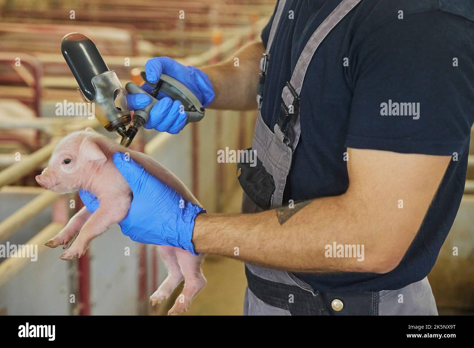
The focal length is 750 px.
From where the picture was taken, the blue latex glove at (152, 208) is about 40.5 inches away.
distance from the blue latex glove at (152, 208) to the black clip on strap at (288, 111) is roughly 9.0 inches
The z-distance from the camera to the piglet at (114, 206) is 40.4 inches.
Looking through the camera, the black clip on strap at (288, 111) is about 40.0 inches away.
